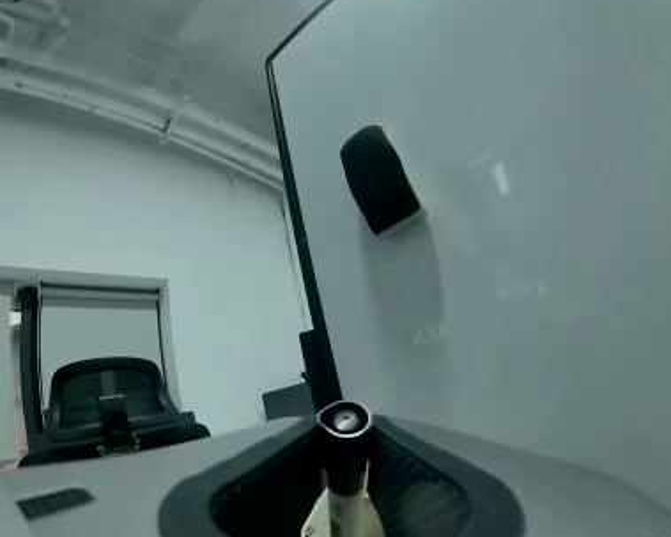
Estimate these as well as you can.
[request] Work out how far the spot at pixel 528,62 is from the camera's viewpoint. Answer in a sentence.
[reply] From the look of it, the spot at pixel 528,62 is 18.3 centimeters from the camera.
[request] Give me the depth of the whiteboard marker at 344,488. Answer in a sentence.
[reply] The whiteboard marker at 344,488 has a depth from the camera of 9.3 centimeters.
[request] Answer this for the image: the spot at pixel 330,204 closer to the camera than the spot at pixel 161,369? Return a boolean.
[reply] true
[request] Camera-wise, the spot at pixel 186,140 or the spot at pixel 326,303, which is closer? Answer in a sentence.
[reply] The nearer to the camera, of the spot at pixel 186,140 and the spot at pixel 326,303, is the spot at pixel 326,303.
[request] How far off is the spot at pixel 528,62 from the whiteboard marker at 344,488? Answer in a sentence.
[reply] Between the whiteboard marker at 344,488 and the spot at pixel 528,62, the distance is 34.9 centimeters.
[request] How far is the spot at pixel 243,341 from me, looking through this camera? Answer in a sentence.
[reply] The estimated depth of the spot at pixel 243,341 from the camera is 175.2 centimeters.
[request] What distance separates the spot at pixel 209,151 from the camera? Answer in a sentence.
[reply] The distance between the lens and the spot at pixel 209,151 is 198.0 centimeters.
